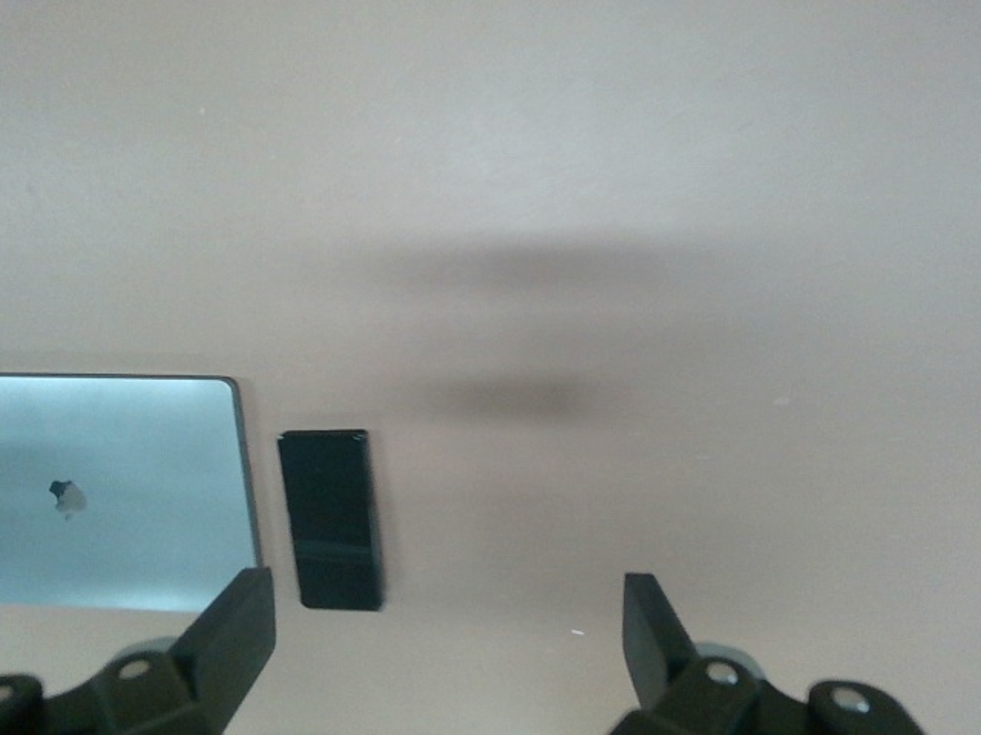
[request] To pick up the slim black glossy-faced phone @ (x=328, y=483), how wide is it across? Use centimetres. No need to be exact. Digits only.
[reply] 7
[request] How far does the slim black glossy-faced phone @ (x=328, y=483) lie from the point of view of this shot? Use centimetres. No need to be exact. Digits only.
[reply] 47
